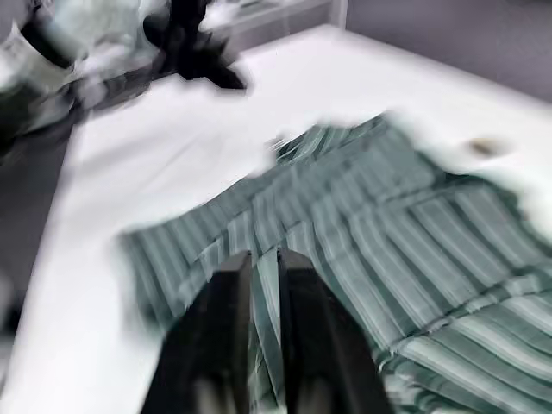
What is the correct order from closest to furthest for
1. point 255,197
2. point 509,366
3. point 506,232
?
point 509,366
point 506,232
point 255,197

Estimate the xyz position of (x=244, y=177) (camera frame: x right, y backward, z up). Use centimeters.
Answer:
(-4.2, -38.2, 6.9)

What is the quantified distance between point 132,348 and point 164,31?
322 mm

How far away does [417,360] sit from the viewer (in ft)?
0.654

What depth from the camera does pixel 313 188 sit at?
33.5cm

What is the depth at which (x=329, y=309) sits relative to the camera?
0.064 metres

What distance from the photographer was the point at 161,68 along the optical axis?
0.301 m

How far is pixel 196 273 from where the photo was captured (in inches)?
11.00

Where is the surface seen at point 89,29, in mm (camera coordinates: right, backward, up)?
(-202, -284, 215)

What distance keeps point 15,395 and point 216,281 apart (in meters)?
0.311

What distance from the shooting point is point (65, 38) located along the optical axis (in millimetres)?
282

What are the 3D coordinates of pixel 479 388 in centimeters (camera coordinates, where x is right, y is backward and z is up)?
(14.4, -18.1, -11.4)

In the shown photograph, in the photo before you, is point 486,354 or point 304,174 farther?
point 304,174

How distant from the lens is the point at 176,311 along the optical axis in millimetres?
256

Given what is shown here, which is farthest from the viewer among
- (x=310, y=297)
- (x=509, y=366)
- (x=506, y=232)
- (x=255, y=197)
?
(x=255, y=197)

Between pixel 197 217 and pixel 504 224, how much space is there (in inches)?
13.30

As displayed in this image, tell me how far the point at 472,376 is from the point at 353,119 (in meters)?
0.376

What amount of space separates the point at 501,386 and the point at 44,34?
0.525 metres

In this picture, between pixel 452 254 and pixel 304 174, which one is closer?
pixel 452 254

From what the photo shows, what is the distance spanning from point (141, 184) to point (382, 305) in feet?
1.277

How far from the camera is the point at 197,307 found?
6.7 cm

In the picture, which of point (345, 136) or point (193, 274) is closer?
point (193, 274)

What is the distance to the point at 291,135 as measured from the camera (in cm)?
42.8
